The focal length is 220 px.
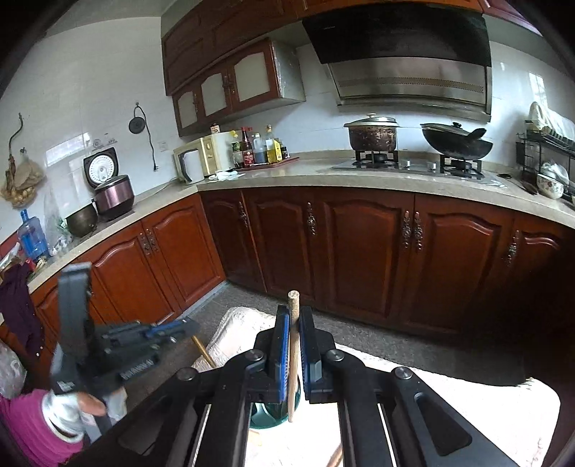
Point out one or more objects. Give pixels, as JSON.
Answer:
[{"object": "wooden stick", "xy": [294, 345]}]

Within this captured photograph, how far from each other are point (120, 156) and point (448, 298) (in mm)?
2178

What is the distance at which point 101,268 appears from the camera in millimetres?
828

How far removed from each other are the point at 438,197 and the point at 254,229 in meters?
0.899

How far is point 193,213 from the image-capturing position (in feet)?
4.192

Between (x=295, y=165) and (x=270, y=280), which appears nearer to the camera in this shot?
(x=295, y=165)

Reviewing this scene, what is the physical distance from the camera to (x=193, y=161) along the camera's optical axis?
1.268 metres

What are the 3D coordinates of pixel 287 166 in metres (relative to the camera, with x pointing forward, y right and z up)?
(1.132, -0.021, 0.474)

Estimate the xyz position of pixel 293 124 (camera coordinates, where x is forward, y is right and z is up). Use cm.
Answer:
(131.8, 1.1, 87.6)

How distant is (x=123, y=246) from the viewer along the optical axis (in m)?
0.924

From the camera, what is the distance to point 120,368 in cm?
11.8

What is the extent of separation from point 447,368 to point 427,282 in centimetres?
47.3

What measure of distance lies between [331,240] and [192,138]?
1614mm

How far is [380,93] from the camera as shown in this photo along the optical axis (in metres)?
0.875

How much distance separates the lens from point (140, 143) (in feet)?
4.161

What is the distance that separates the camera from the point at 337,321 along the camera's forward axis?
3.876 ft

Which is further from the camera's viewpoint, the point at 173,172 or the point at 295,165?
the point at 173,172

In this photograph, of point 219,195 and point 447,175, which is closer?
point 447,175
